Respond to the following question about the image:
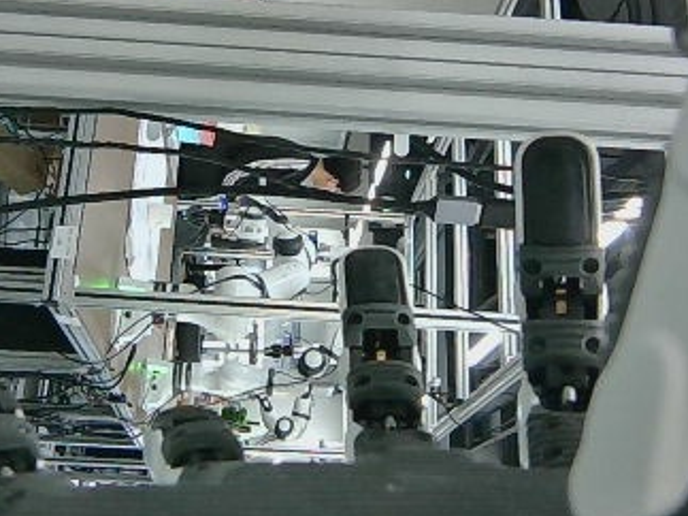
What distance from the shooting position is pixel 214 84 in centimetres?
52.6

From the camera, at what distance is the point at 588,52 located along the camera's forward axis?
54.0 cm

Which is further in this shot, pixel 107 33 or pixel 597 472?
pixel 107 33

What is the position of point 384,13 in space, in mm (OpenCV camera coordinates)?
(22, -135, 540)

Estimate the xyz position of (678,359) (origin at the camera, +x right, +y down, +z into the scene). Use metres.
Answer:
(0.039, 0.012, 0.117)

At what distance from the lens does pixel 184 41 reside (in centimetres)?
52.5

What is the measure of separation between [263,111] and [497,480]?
16.22 inches

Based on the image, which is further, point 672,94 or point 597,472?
point 672,94

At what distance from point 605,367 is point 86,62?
44.3 centimetres

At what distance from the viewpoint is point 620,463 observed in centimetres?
12.2

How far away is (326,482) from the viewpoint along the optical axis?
0.140 metres

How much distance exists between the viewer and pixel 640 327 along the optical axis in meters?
0.123

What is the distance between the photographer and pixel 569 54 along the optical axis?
0.539 m

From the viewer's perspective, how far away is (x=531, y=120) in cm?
53.9

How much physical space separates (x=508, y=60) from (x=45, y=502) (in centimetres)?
44.7

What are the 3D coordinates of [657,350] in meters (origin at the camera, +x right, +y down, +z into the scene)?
(0.037, 0.011, 0.120)

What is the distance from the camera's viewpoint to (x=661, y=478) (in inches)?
4.61

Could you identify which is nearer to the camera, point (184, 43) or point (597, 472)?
point (597, 472)

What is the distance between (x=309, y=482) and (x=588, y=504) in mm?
37

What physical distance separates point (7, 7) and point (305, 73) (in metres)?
0.166

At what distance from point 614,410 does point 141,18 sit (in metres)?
0.452
